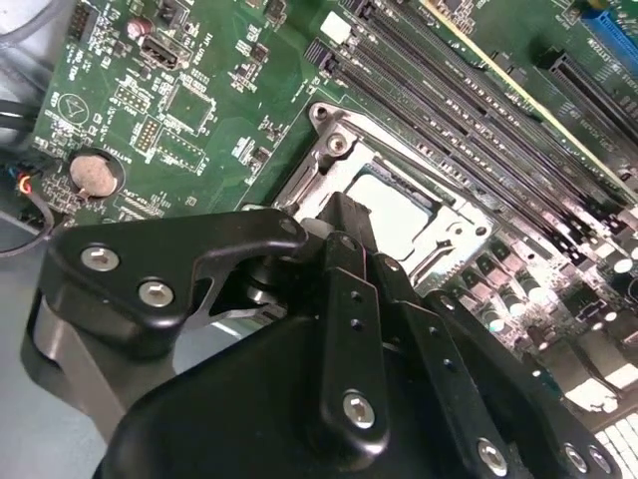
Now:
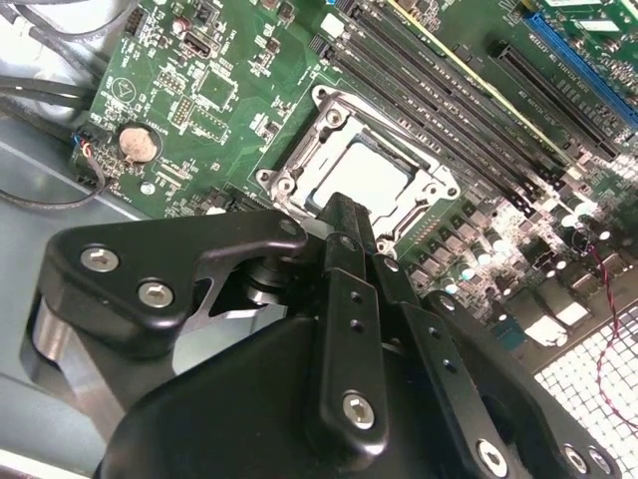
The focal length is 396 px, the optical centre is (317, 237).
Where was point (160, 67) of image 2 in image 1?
[118, 80]
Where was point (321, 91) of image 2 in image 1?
[321, 110]
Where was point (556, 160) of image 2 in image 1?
[616, 196]
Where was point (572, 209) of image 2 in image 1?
[628, 251]
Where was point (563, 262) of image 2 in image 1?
[613, 313]
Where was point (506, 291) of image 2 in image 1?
[543, 346]
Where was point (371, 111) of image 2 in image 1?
[384, 135]
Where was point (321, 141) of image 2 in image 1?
[321, 172]
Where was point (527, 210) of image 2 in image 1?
[575, 255]
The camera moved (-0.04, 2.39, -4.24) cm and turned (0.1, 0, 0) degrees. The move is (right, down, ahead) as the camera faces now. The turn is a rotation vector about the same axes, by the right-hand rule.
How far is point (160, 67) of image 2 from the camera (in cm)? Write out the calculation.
In image 1: (118, 80)
Lens distortion: small
Corrected for the turn = (118, 80) rotated by (-0.1, 0, 0) degrees = (118, 81)
Disparity in x = 118 − 160 = -42 px
Pixels from centre = 118 − 317 = -199 px
Depth = (focal length × move right − pixels from centre × move ahead) ÷ disparity = (396 × (-0.04) − (-199) × (-4.24)) ÷ (-42) = (-15.84 − 843.76) ÷ (-42) = -859.6 ÷ (-42) = 20.5 cm
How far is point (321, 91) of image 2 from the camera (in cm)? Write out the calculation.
In image 1: (321, 110)
Lens distortion: small
Corrected for the turn = (321, 110) rotated by (-0.1, 0, 0) degrees = (321, 111)
Disparity in y = 111 − 91 = 20 px
Pixels from centre = 111 − 237 = -126 px
Depth = (focal length × move down − pixels from centre × move ahead) ÷ disparity = (396 × 2.39 − (-126) × (-4.24)) ÷ 20 = (946.44 − 534.24) ÷ 20 = 412.2 ÷ 20 = 20.6 cm
